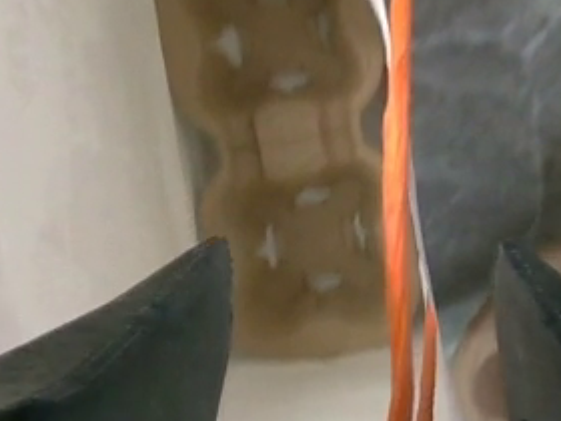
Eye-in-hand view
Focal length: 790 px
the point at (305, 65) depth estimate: 405 millimeters
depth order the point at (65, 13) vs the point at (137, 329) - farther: the point at (65, 13)
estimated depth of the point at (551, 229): 415 millimeters
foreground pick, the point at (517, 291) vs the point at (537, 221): the point at (517, 291)
